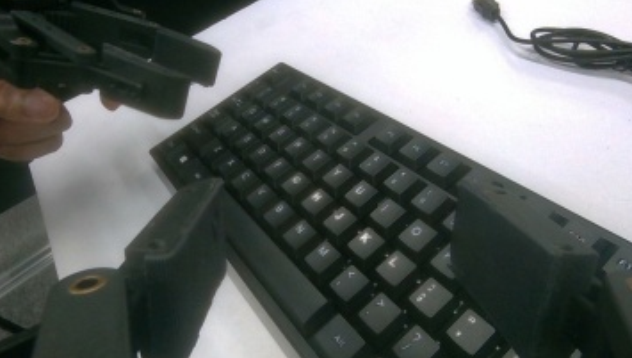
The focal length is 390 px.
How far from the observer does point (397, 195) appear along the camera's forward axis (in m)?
0.196

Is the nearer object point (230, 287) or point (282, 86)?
point (230, 287)

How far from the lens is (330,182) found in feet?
0.695

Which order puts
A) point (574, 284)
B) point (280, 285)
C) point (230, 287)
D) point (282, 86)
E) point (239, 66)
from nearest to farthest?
point (574, 284) → point (280, 285) → point (230, 287) → point (282, 86) → point (239, 66)

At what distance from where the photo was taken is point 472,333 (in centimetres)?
14.6

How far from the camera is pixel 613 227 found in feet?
0.605

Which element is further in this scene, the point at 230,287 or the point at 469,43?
the point at 469,43

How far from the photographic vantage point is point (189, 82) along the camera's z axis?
0.602ft

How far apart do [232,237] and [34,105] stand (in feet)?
0.400

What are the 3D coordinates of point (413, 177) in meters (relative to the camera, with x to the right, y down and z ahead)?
(0.050, -0.001, 0.200)

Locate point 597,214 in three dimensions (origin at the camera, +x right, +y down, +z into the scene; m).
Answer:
(0.136, 0.017, 0.190)

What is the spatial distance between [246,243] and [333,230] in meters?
0.047

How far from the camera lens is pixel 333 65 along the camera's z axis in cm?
33.2

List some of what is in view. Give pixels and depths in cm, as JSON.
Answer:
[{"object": "keyboard", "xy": [328, 159], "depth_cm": 22.4}, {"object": "USB plug", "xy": [486, 6], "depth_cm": 32.4}]

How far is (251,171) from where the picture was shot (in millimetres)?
233

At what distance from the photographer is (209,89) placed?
1.155 feet

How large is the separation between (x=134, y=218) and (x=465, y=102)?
238 millimetres

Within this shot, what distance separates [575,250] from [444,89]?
230 millimetres
